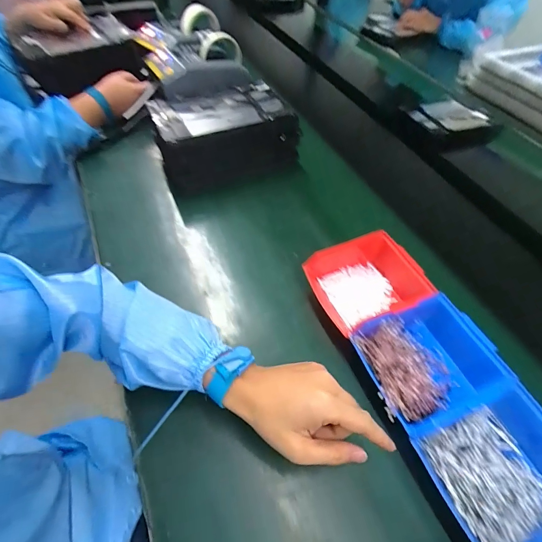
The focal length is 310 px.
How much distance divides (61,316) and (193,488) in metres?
0.215

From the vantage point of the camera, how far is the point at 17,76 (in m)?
0.642

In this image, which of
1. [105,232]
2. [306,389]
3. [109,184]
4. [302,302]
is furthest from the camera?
[109,184]

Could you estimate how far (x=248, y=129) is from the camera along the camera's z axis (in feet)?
1.794

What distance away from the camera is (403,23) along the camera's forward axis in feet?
3.992

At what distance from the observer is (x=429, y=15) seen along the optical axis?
121.4 centimetres

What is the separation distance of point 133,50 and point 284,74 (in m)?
0.499

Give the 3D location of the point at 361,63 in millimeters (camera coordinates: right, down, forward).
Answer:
(395, -903, 1363)

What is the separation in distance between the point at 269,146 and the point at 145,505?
0.554 metres

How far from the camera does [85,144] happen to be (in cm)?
61.2

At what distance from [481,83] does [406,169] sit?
37.6 centimetres

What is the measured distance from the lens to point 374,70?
134.4cm

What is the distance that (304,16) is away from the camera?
4.591ft

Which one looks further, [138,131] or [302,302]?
[138,131]

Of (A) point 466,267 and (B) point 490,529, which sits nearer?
(B) point 490,529

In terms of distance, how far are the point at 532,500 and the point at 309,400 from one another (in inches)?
10.45

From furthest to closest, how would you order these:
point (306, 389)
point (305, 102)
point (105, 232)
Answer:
point (305, 102) > point (105, 232) > point (306, 389)

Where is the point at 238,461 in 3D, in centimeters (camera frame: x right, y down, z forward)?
(-3.4, 20.0, 33.0)

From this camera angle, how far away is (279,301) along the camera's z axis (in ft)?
1.560

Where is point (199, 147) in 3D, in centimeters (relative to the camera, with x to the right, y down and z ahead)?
(-12.8, -22.1, 56.0)

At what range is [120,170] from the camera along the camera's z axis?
61.9 centimetres

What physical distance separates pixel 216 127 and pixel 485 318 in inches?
28.30

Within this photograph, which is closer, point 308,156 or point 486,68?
point 308,156
